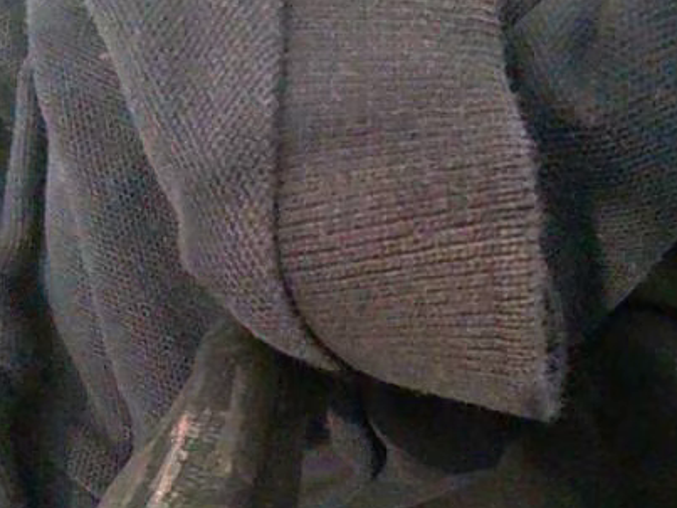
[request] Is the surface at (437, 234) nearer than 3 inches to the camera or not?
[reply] yes
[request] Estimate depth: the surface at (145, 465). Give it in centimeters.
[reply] 6.5
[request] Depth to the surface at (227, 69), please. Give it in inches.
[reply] 2.7
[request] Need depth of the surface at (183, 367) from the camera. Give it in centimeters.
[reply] 9.5
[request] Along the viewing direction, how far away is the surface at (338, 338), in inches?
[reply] 2.6
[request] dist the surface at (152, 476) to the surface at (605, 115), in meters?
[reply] 0.053
